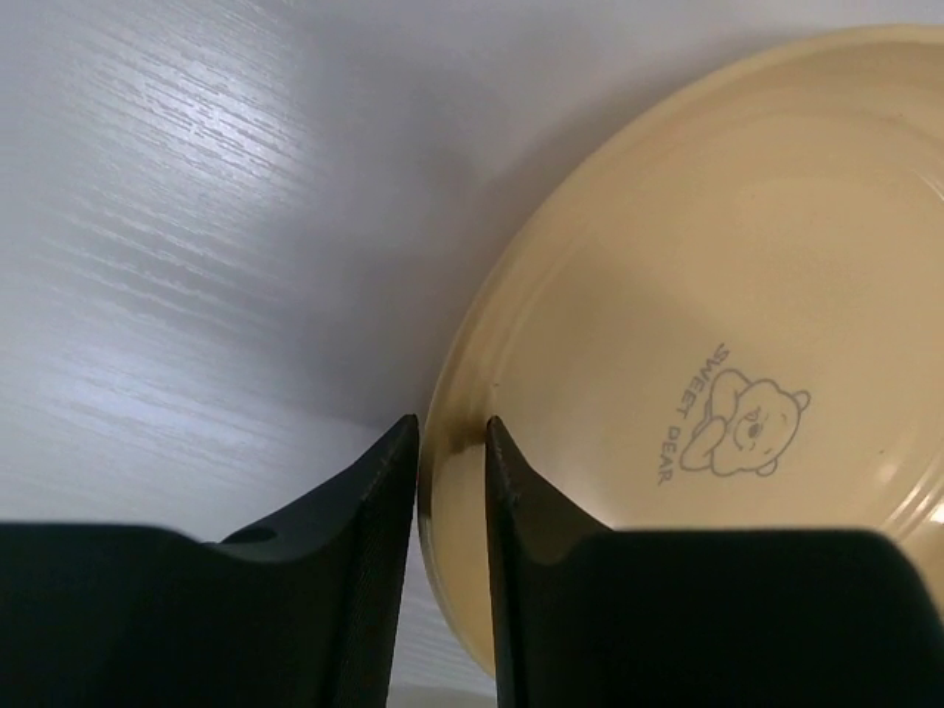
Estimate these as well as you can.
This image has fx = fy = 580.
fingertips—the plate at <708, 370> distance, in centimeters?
Approximately 7cm
